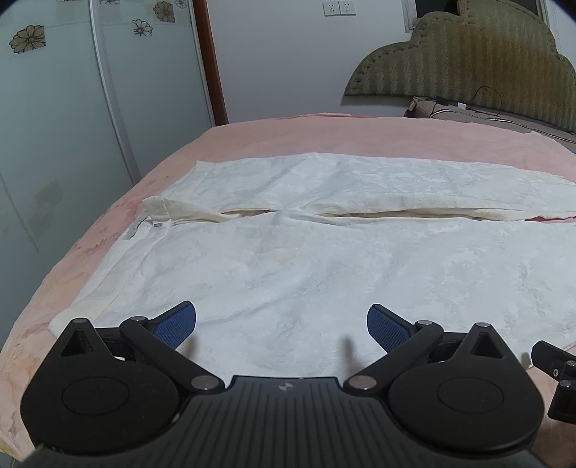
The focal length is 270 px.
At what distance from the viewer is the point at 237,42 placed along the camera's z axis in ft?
4.04

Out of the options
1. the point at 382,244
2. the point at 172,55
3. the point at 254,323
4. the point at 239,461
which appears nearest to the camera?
the point at 239,461

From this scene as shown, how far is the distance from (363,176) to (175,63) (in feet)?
4.02

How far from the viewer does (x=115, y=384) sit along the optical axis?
51 mm

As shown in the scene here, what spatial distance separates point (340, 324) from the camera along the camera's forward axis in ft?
0.62

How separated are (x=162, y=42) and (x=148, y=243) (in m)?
1.18

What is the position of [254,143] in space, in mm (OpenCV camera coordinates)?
(-73, -242, 630)

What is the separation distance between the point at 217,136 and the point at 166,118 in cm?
53.8

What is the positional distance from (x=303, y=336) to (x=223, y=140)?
2.043 feet

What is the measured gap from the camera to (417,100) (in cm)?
115.3

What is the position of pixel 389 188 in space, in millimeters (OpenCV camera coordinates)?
(143, -72, 345)

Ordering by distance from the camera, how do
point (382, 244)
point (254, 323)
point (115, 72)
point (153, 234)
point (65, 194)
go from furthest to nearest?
point (115, 72) > point (65, 194) > point (153, 234) > point (382, 244) > point (254, 323)

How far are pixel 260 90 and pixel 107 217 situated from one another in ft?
4.33

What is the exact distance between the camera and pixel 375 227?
0.873 feet

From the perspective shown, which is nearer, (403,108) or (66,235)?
(66,235)

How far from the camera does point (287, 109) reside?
1461mm

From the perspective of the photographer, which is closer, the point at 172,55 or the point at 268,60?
the point at 172,55

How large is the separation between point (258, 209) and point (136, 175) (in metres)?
0.81

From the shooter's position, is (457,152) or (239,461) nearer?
(239,461)

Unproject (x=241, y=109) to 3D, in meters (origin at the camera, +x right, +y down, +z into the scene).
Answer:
(-0.266, -0.809, 1.505)

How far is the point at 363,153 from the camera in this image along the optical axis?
50.6 centimetres

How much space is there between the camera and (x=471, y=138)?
57.3 cm

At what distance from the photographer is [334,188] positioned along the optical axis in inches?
13.83
